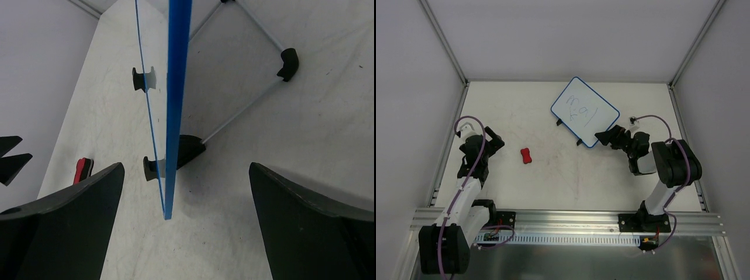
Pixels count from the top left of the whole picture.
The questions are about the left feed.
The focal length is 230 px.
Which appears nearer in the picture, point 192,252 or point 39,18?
point 192,252

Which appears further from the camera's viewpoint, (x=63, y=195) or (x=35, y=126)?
(x=35, y=126)

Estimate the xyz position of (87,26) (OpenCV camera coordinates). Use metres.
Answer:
(-0.341, -0.397, 0.769)

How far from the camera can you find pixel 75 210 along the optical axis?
8.7cm

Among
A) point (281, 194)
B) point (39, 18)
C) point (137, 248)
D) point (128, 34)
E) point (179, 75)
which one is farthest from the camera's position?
point (39, 18)

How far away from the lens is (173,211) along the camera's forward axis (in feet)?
0.769

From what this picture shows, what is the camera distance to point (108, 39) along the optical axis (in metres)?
0.603

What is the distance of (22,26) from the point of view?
0.661m

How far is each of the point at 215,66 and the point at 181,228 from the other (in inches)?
6.68

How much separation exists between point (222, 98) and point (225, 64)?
0.040 meters

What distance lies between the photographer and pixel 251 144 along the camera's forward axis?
0.185m

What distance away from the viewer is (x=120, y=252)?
28.7 cm

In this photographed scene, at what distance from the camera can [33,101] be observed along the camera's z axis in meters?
0.702

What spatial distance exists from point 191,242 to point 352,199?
0.436 ft

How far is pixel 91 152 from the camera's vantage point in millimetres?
461

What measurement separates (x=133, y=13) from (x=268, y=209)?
535mm

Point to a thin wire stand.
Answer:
(257, 96)

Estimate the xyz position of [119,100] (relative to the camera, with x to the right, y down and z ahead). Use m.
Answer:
(-0.128, -0.079, 0.423)
